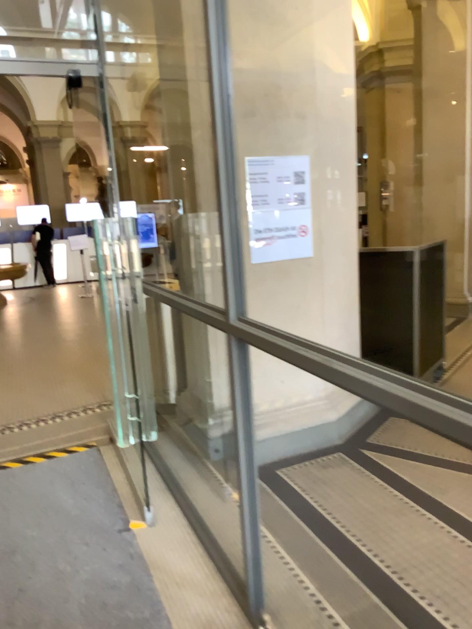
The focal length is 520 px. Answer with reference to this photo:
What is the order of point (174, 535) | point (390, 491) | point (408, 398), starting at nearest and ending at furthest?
point (408, 398)
point (174, 535)
point (390, 491)

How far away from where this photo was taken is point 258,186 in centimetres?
304

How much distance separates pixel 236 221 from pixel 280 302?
160cm

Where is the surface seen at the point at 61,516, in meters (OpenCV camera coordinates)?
(-0.93, 1.08, 2.75)

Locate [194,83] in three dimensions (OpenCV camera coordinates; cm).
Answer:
(-24, -130, 295)

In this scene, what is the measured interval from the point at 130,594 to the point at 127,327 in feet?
3.90

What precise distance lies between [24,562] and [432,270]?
3.42 meters

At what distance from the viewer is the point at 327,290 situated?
11.1 feet

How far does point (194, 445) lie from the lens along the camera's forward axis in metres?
3.50

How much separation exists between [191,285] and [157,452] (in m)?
1.12

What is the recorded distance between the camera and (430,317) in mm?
4129

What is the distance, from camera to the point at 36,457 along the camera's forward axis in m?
3.49

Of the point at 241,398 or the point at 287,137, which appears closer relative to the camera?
the point at 241,398

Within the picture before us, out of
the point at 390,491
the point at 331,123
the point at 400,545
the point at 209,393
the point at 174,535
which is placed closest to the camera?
the point at 400,545

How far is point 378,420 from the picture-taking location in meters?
3.68

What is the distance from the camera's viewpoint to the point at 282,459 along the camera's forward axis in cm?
324

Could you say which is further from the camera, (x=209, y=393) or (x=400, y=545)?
(x=209, y=393)

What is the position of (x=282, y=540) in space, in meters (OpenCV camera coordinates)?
(0.21, 1.07, 2.44)

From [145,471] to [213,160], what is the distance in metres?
2.14

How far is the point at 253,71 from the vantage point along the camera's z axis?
290cm

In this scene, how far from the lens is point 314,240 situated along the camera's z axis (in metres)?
3.28

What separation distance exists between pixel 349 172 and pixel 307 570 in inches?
94.0

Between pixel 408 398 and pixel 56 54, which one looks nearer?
pixel 408 398
